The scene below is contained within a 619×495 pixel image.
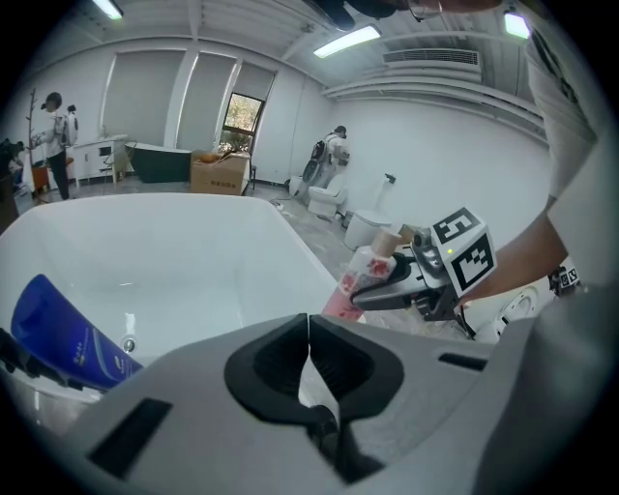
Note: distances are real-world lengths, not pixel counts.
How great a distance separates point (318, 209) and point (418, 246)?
2.675m

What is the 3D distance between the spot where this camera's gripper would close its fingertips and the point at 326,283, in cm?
28.1

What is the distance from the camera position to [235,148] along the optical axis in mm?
2904

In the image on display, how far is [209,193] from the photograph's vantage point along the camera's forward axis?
1.886m

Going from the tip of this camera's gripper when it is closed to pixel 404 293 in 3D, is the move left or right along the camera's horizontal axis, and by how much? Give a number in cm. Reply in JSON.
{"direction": "right", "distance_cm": 11.7}

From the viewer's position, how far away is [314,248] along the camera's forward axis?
1.685 metres

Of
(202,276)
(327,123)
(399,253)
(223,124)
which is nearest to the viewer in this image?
(399,253)

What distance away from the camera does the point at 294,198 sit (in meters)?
3.170

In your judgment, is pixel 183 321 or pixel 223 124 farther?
pixel 223 124

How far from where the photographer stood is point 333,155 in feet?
8.427

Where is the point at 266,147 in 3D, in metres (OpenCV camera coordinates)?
(-1.028, -2.308, 3.101)

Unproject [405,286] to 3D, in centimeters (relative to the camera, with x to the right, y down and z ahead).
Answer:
(12.8, 5.9, 16.9)

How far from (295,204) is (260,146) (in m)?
1.792

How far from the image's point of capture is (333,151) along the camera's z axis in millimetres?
2513

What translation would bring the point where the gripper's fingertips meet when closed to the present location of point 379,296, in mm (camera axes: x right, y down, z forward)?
(88, 20, 70)

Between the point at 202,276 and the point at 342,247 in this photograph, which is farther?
the point at 342,247

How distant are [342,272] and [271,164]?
323.4 centimetres

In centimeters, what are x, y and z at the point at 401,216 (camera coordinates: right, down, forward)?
(147.7, -42.2, 208.0)

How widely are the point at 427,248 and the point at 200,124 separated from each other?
3.949 m

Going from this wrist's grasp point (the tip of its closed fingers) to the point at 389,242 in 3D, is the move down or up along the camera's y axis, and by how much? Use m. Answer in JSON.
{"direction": "up", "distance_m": 0.054}

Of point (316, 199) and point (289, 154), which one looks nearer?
point (316, 199)

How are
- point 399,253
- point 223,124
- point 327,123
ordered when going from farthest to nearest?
point 327,123 > point 223,124 > point 399,253

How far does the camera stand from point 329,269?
1.456 meters

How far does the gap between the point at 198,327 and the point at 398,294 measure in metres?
0.819

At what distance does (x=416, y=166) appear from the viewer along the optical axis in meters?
1.796

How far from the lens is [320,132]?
3334 millimetres

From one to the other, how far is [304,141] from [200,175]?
2742 millimetres
